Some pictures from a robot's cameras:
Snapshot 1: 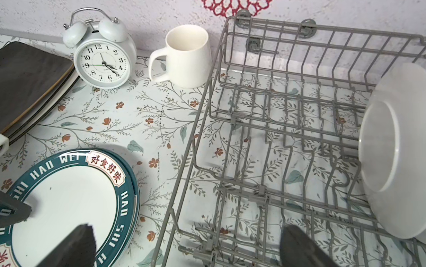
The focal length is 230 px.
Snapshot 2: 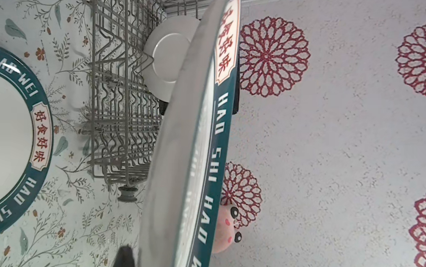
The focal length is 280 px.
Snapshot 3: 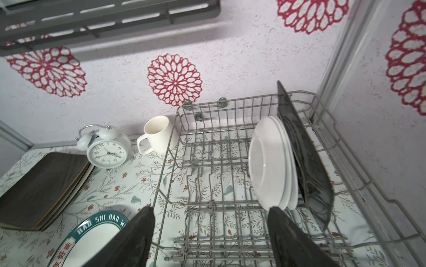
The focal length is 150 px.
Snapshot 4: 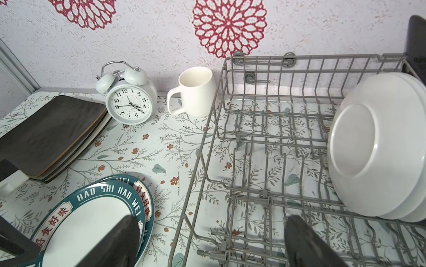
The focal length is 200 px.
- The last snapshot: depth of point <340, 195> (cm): 31.1
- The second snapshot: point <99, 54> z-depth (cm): 42.2
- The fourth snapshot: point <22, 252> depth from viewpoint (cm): 28.1
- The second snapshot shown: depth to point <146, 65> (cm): 57.8
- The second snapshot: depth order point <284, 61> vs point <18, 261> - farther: point <284, 61>
